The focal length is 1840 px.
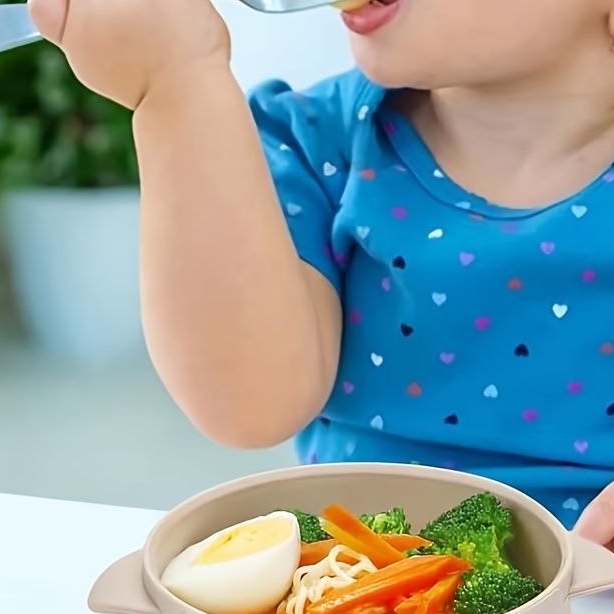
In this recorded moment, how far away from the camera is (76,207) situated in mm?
3047

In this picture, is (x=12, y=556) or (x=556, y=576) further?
(x=12, y=556)

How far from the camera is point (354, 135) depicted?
3.40 ft

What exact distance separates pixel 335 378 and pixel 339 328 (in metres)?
0.03

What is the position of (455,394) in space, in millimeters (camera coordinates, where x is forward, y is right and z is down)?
(985, 79, 47)

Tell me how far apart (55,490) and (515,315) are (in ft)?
5.02

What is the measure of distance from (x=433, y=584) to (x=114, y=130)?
2577 mm

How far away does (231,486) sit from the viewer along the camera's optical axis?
0.63m

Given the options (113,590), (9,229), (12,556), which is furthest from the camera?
(9,229)

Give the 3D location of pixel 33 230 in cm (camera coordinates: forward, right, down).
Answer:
(311, -45, -13)

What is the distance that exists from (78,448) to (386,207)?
5.61ft

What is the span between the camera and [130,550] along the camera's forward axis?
28.1 inches

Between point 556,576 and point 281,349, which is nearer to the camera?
point 556,576

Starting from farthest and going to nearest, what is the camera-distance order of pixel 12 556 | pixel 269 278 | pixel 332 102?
pixel 332 102 → pixel 269 278 → pixel 12 556

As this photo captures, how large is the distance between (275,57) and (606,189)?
25cm

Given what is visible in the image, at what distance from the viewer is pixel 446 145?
40.5 inches

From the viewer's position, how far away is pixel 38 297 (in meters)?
3.15

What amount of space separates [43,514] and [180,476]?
1.76m

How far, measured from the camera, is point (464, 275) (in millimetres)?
975

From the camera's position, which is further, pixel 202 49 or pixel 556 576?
pixel 202 49

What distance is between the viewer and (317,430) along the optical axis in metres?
1.05

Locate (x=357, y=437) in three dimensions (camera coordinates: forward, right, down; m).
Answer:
(1.01, 0.03, 0.07)

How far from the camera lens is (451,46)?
0.94 meters
